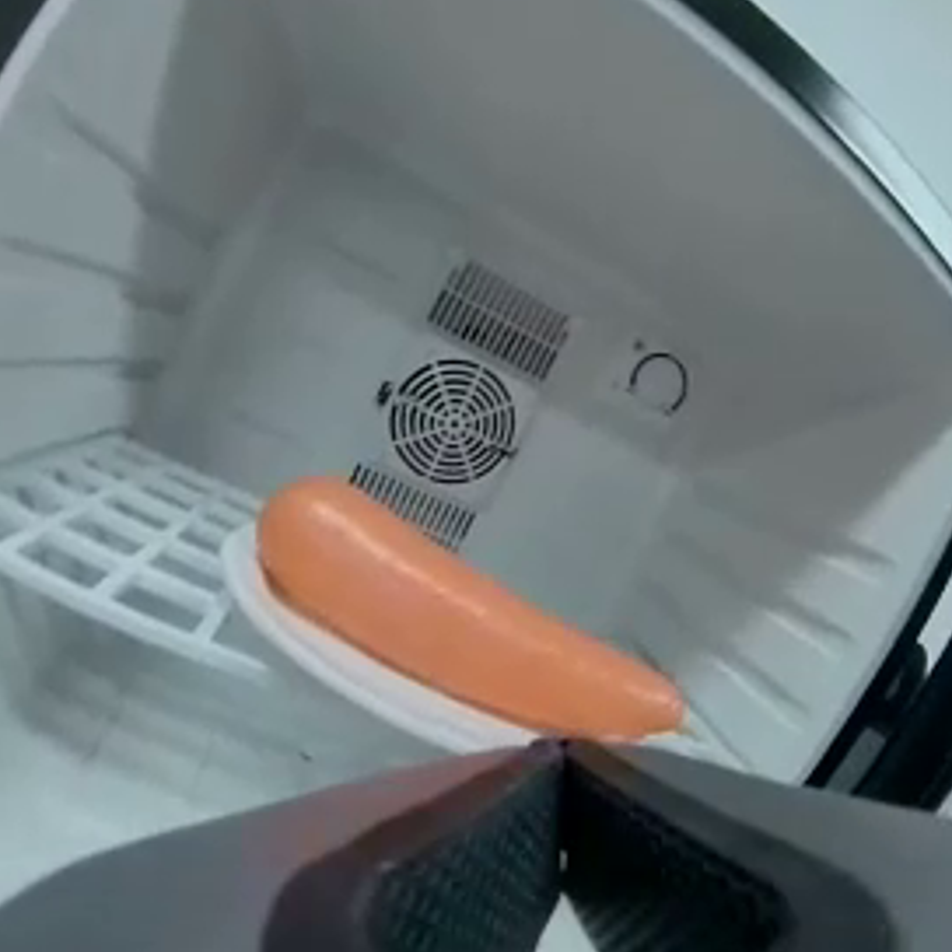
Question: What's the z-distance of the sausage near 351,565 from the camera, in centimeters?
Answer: Roughly 17.0 centimeters from the viewpoint.

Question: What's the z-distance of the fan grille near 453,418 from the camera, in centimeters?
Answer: Roughly 33.5 centimeters from the viewpoint.

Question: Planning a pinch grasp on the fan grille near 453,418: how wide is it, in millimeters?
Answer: That'd be about 84 millimeters.

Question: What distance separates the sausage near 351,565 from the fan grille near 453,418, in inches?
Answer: About 7.1 inches.

